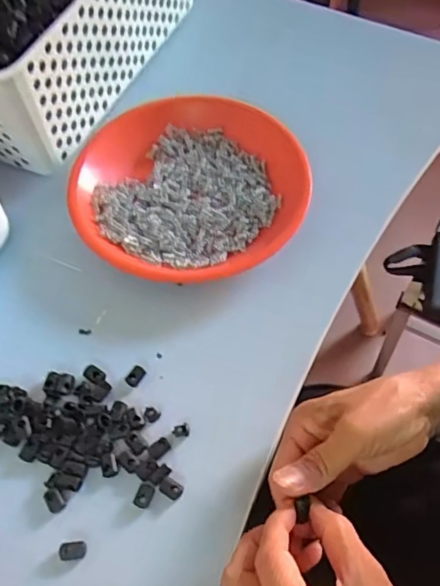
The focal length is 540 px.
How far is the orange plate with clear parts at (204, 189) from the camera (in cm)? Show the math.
Opposite edges: (68, 189), (311, 189)
Real span ~ 20.8 cm
Span in pixels = 311 - 68 = 243 px
Distance from the camera = focal length * real span / span in pixels = 540 * 20.8 / 243 = 46.2 cm
